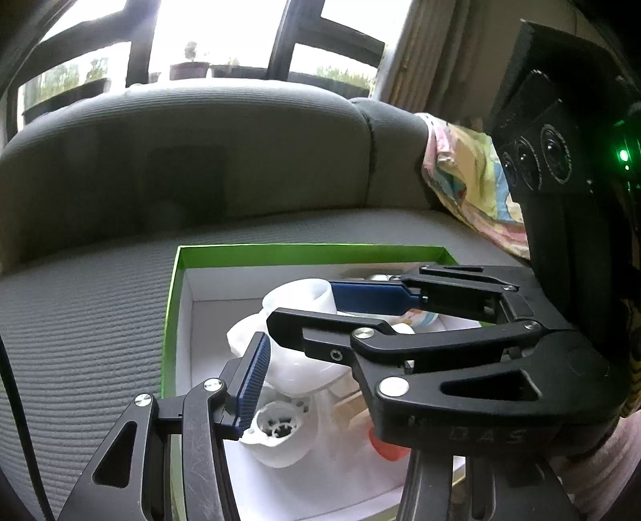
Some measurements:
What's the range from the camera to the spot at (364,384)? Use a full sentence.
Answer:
The spot at (364,384) lies at roughly 0.06 metres from the camera.
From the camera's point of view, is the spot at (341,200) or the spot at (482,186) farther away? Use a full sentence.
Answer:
In terms of distance to the camera, between the spot at (482,186) and the spot at (341,200) the larger belongs to the spot at (482,186).
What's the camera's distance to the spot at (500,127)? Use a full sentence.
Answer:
The estimated depth of the spot at (500,127) from the camera is 0.08 metres.
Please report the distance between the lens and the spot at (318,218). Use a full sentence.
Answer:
The estimated depth of the spot at (318,218) from the camera is 0.39 metres.
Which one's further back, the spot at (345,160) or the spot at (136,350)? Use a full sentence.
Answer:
Comparing the spot at (345,160) with the spot at (136,350), the object at greater depth is the spot at (345,160).
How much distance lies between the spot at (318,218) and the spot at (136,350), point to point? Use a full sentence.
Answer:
The distance separating the spot at (318,218) and the spot at (136,350) is roughly 0.32 metres.
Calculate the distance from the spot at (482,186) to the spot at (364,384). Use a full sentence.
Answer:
The real-world distance between the spot at (482,186) and the spot at (364,384) is approximately 0.78 metres.
